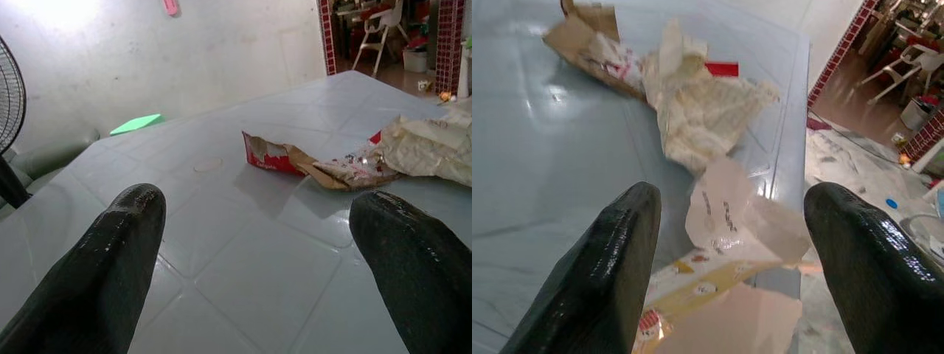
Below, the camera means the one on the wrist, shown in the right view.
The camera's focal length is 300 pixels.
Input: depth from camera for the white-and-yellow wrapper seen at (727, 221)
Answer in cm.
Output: 18.1 centimeters
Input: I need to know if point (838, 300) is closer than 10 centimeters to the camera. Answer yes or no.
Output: yes
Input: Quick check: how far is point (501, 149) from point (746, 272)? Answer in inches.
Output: 5.9 inches
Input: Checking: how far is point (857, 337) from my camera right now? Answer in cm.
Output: 7.0 centimeters
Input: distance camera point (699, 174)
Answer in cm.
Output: 20.6 centimeters
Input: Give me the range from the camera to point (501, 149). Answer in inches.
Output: 6.6 inches
